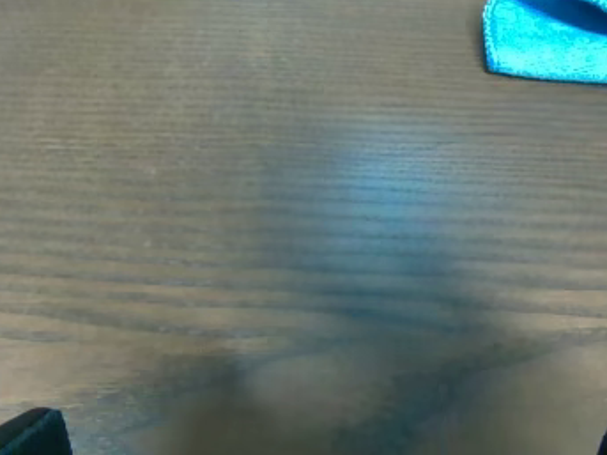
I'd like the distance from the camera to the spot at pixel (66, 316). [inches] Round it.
It's roughly 8 in from the lens.
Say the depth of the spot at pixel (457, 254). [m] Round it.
The camera is 0.21 m from the spot at pixel (457, 254).
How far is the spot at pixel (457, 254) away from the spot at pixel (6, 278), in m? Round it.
About 0.16 m, straight-line.
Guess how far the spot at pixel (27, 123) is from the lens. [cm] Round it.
23 cm, roughly.
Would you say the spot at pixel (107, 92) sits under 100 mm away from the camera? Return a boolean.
False
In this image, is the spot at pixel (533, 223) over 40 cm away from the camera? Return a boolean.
False
